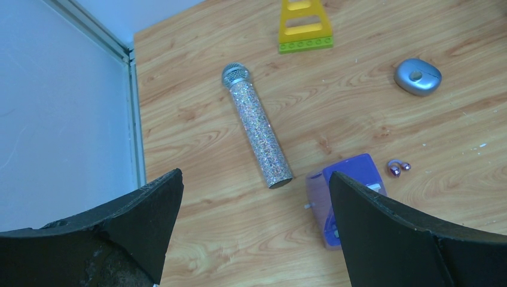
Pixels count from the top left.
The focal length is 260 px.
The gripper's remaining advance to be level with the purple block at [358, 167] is 1.1 in.
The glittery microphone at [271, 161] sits 15.2 in from the camera.
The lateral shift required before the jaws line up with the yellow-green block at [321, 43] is 4.4 in right.
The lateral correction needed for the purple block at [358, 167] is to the right.
